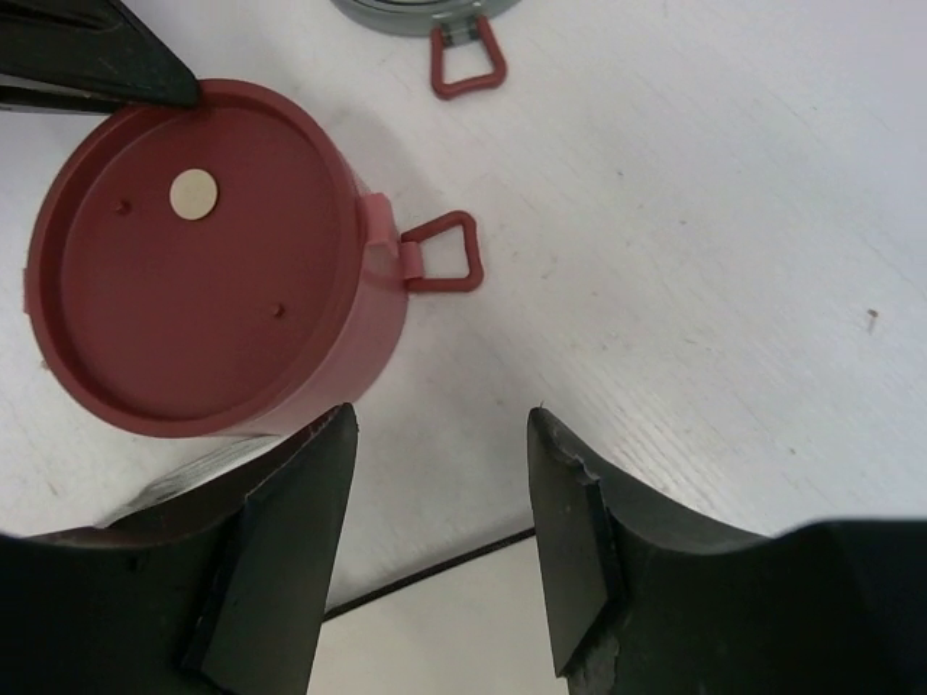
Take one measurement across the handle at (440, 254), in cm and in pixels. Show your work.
Actual size ~ 3.7 cm
Endpoints: (434, 219), (447, 291)
Apparent size = sqrt((447 - 434)**2 + (291 - 219)**2) = 73 px
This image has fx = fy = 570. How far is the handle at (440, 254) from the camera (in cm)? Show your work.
Distance = focal length * actual size / apparent size = 570 * 3.7 / 73 = 28.9 cm
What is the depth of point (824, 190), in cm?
25.2
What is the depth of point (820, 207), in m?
0.251
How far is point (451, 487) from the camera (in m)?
0.261
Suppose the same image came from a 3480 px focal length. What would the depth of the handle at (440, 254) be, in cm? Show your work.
Distance = focal length * actual size / apparent size = 3480 * 3.7 / 73 = 176.4 cm
